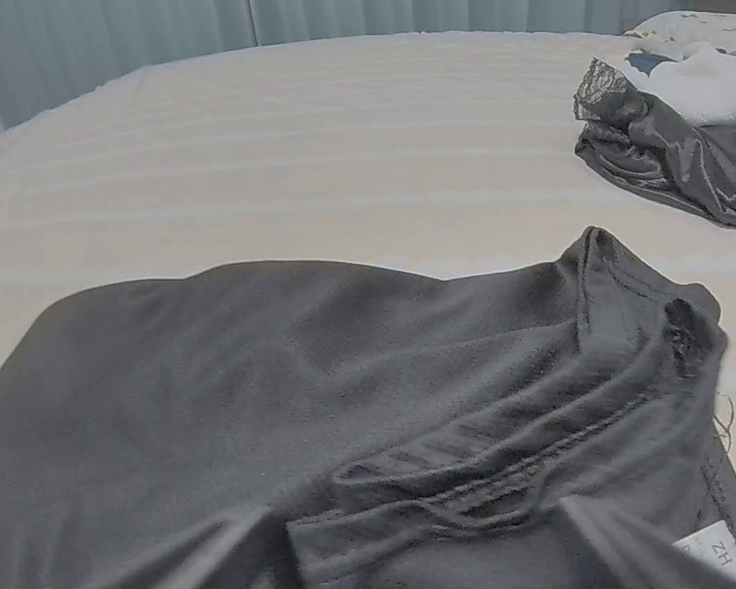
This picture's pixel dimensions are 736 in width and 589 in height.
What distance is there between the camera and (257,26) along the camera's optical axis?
136.9cm

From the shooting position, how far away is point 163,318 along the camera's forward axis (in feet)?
0.542

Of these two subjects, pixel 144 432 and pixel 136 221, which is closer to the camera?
pixel 144 432

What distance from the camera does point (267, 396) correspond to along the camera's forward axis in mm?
134

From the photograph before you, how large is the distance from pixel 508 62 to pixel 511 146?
0.406 meters

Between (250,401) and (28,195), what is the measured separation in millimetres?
462

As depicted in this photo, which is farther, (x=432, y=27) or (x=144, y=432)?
(x=432, y=27)

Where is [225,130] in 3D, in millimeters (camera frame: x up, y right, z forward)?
(183, -161, 442)

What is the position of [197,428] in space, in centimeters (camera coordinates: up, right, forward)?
(-4.4, -5.6, 12.9)

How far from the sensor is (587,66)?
0.578 meters

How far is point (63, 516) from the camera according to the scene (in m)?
0.106

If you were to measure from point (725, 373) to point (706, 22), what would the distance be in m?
1.023

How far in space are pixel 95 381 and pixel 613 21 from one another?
1.724 m

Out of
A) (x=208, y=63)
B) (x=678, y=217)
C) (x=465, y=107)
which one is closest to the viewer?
(x=678, y=217)

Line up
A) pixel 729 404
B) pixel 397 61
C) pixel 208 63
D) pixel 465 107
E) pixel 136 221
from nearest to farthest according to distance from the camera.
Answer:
pixel 729 404, pixel 136 221, pixel 465 107, pixel 397 61, pixel 208 63

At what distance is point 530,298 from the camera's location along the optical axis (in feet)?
0.522

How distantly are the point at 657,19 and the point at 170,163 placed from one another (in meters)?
1.174

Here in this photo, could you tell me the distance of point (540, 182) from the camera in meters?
0.270

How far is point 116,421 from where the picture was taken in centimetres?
13.5

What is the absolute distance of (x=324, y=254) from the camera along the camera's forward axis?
230mm

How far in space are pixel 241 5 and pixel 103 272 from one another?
1522 millimetres

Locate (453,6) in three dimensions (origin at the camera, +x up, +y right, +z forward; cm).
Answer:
(98.0, 27.4, 122.9)

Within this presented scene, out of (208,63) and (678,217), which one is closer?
(678,217)
